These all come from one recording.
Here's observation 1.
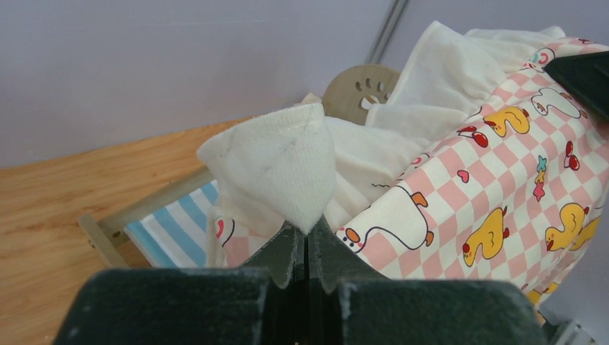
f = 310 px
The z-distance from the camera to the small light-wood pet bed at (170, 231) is 17.0 in.
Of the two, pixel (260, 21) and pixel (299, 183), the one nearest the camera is pixel (299, 183).
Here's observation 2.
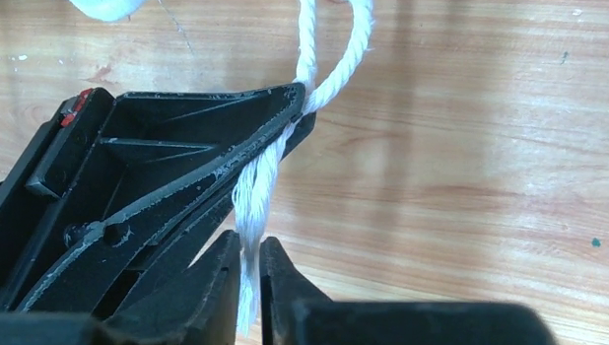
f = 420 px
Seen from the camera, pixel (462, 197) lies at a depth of 8.3 in.
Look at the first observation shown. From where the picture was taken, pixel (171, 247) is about 16.4 in away.
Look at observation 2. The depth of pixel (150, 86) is 10.1 in.
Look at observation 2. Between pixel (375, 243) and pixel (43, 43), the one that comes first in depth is pixel (375, 243).
